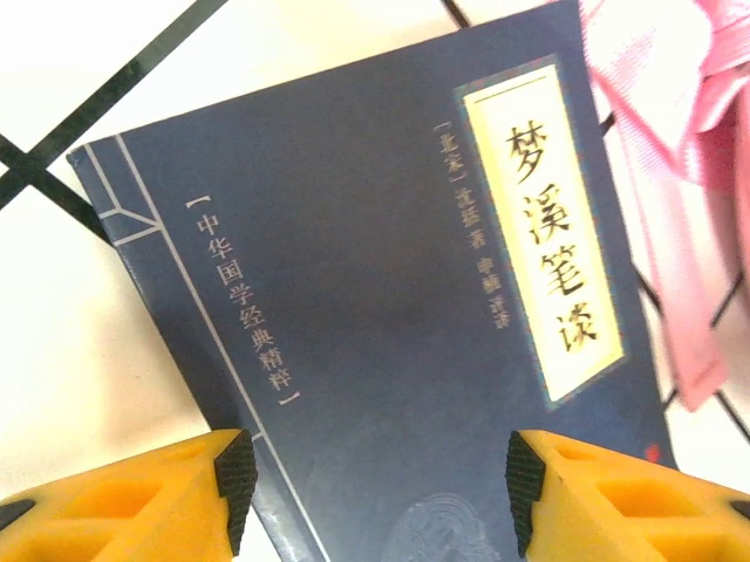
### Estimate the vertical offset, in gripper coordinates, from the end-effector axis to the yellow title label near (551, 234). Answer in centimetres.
It's 2.6 cm up.

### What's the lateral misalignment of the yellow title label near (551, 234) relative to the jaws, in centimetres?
Probably 4.9 cm right.

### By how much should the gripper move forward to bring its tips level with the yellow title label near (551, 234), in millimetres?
56 mm along the approach axis.

